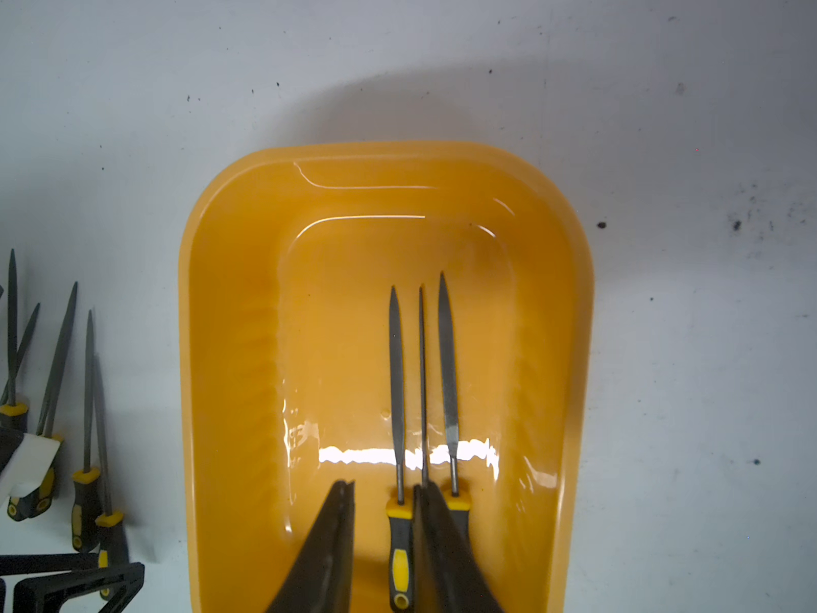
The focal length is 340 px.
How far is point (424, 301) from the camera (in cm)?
19.3
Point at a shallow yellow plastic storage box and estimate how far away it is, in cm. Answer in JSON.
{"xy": [314, 226], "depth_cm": 20.3}
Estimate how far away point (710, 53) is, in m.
0.156
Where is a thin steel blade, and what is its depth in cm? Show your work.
Location: (447, 346)
Opposite edges: (443, 273), (454, 495)
Apparent size = sqrt((454 - 443)^2 + (495 - 273)^2) = 222 px
Physical size ≈ 11.8 cm
Depth = focal length * physical size / apparent size = 340 * 11.8 / 222 = 18.1 cm
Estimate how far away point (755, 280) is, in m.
0.161
